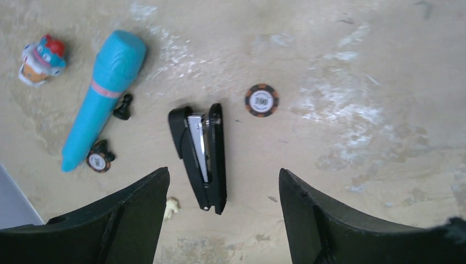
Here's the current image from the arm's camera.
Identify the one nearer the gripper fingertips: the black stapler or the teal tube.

the black stapler

